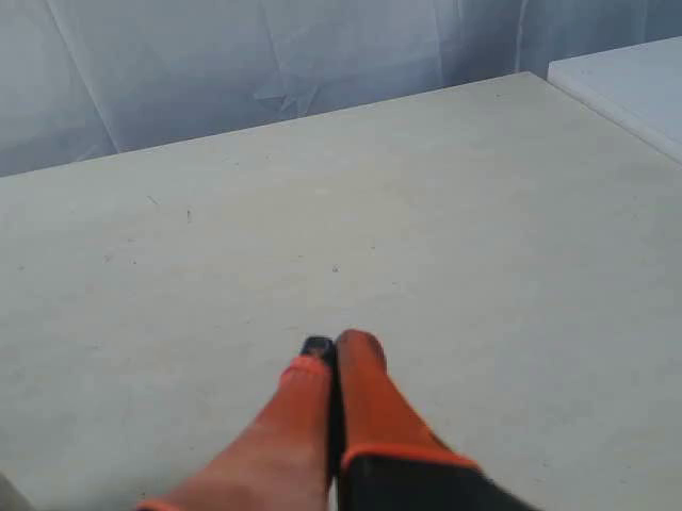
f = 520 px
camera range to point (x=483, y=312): 359 millimetres
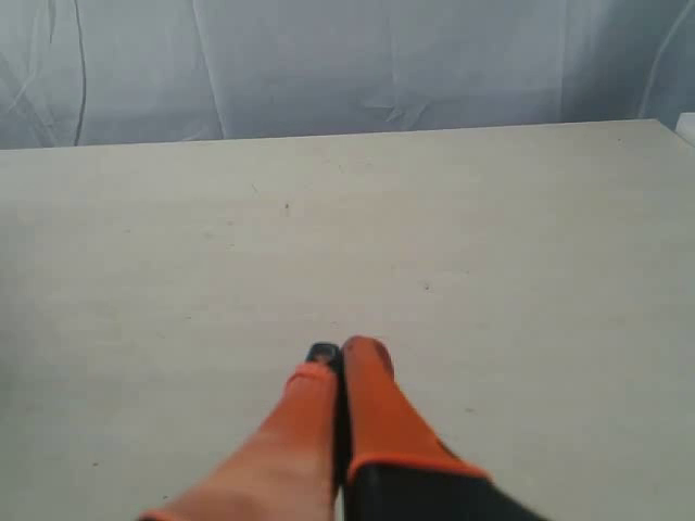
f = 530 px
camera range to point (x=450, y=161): 599 millimetres
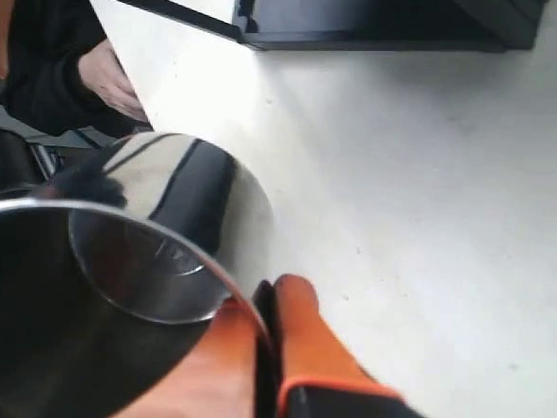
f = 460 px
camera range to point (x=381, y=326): 310 millimetres
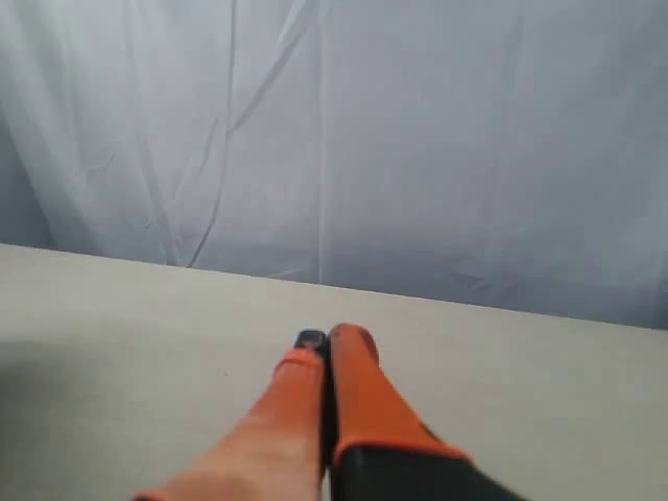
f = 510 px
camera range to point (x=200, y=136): 788 millimetres
